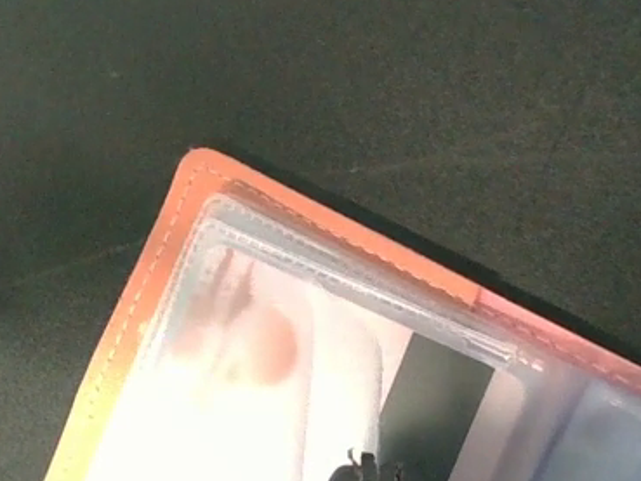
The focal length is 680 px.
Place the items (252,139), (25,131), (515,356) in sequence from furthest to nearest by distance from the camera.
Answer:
(25,131)
(252,139)
(515,356)

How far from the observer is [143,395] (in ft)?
0.40

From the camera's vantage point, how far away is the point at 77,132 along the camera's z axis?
0.14 meters

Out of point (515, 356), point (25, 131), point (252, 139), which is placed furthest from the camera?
point (25, 131)

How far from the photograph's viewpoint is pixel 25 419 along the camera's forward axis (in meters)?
0.14

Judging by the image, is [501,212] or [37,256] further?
[37,256]

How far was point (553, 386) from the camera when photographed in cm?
9.4

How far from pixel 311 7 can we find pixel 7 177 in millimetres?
75

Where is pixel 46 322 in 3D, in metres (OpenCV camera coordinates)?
(-0.055, 0.017, 0.139)

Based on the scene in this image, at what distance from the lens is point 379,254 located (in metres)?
0.11

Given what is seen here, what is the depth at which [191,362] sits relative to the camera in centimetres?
11.8

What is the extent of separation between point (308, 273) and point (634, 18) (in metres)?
0.06

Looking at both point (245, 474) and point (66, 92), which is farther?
point (66, 92)

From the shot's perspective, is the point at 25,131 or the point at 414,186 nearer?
the point at 414,186

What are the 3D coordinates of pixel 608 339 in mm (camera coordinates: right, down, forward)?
(41, 14, 94)

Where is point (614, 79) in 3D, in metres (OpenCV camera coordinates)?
(0.043, -0.024, 0.098)

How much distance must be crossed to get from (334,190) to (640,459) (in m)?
0.06

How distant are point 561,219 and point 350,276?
3.3 centimetres

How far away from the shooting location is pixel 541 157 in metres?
0.10

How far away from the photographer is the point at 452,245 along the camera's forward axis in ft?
0.34

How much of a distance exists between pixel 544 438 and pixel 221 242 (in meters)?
0.06

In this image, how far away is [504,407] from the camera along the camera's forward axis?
0.318 ft
